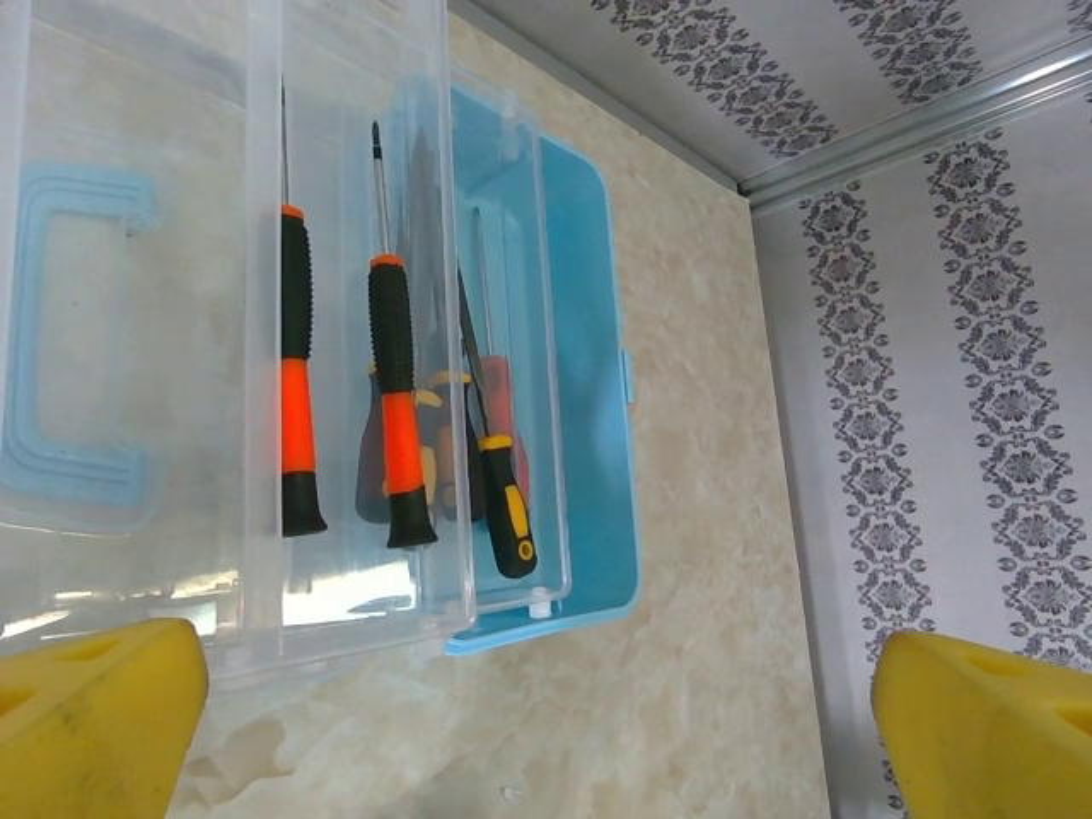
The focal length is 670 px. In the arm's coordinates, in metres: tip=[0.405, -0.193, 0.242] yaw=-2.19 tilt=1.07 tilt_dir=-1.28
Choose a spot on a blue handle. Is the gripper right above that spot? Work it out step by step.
Blue handle: at (28, 355)
Where the gripper would land: (215, 643)
Gap right in the image ≈ -0.030 m
Gap up in the image ≈ 0.096 m
Image right, in the arm's axes = (cos(yaw), sin(yaw)) = (cos(-2.19), sin(-2.19)) = (-0.580, -0.814)
Image up, in the arm's axes = (-sin(yaw), cos(yaw)) = (0.814, -0.580)
Move = gap right × image right + gap up × image up = -0.030 × (-0.580, -0.814) + 0.096 × (0.814, -0.580) = (0.096, -0.031) m
New position = tip + move = (0.405, -0.193) + (0.096, -0.031) = (0.501, -0.224) m
Distance to move = √(0.096² + (-0.031)²) = 0.101 m
Lined up (within 0.02 m)? 0.101 ≥ 0.02, so no
